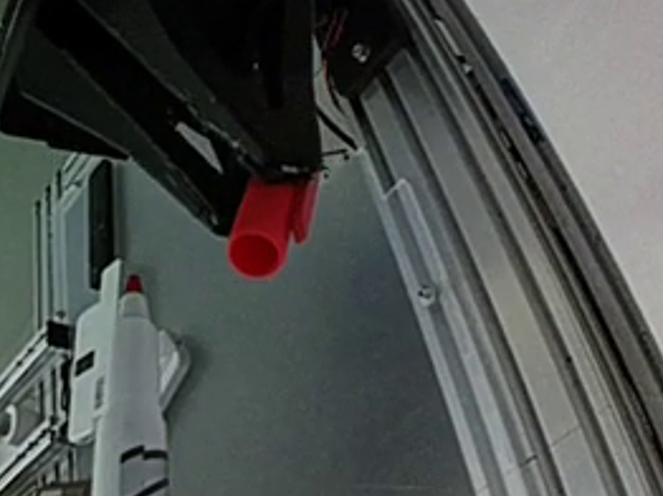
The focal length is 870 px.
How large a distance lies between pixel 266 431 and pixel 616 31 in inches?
13.56

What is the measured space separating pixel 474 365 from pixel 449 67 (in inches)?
7.96

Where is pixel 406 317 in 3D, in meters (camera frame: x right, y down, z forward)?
(0.046, 0.042, 0.530)

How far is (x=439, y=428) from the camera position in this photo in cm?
48.2

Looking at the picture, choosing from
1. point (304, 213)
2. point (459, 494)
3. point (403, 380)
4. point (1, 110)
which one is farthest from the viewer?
point (403, 380)

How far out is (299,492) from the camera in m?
0.55

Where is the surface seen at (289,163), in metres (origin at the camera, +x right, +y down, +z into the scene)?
(-0.008, -0.017, 0.173)

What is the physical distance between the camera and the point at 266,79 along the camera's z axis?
200 millimetres

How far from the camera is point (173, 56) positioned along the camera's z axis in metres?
0.18

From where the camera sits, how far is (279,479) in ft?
1.87

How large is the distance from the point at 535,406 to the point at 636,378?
5.5 cm

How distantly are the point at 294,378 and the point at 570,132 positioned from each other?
0.25 meters

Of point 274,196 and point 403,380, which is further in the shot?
point 403,380

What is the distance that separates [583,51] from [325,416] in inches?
10.77

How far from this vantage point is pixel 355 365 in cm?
54.9

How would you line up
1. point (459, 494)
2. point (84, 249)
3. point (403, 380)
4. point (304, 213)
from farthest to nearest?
point (84, 249), point (403, 380), point (459, 494), point (304, 213)

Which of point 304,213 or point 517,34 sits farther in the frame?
point 517,34

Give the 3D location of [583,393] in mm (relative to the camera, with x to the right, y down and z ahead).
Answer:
(127, 72, 423)

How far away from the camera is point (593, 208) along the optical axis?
458mm

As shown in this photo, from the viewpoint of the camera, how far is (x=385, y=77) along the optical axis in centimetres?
61.1

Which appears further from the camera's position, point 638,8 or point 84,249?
point 84,249

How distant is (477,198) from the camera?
51.2cm

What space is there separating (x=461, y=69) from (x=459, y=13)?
1.98 inches
